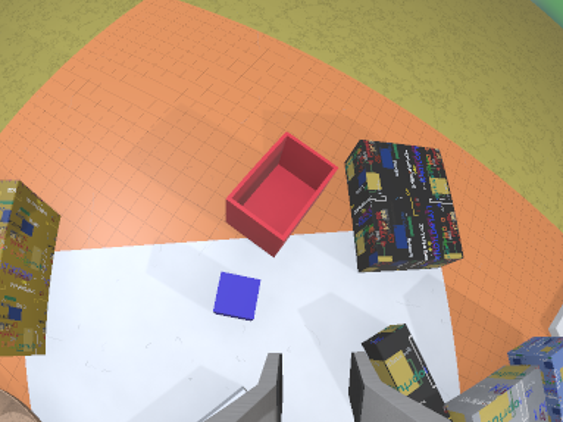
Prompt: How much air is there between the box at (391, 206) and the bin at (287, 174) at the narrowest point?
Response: About 0.029 m.

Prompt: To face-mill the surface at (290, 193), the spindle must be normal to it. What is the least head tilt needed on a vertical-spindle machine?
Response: About 0°.

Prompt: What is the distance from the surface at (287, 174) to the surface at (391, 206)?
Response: About 0.110 m.

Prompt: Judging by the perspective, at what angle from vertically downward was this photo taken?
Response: About 23°.

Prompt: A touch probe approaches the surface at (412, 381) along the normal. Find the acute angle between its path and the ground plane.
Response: About 90°.

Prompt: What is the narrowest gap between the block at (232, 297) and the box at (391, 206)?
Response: About 0.099 m.

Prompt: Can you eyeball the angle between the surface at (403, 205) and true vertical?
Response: About 90°.

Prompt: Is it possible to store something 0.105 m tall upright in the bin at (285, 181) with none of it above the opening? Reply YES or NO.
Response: NO.

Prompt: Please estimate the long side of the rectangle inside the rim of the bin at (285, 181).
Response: About 0.078 m.

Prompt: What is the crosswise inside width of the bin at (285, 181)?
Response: About 0.050 m.

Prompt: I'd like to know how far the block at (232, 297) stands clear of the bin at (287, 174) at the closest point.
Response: About 0.031 m.

